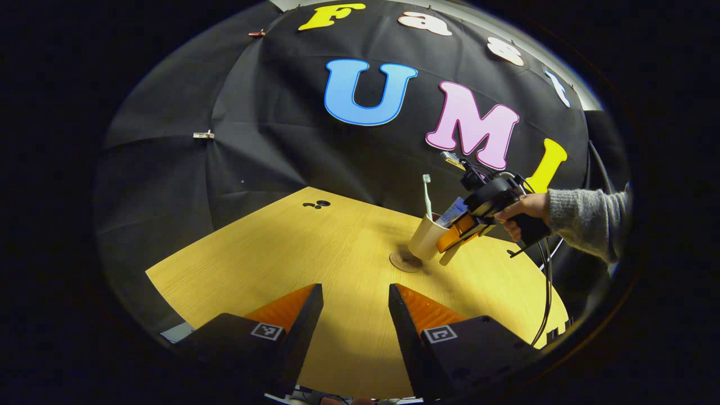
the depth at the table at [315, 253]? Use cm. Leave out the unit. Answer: 38.3
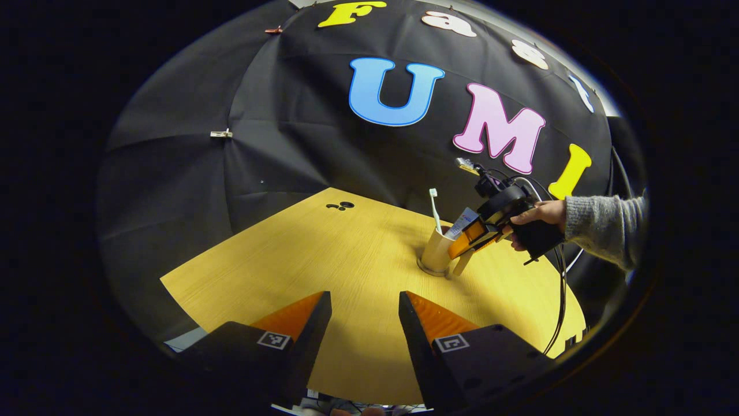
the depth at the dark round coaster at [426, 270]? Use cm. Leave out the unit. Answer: 39.9
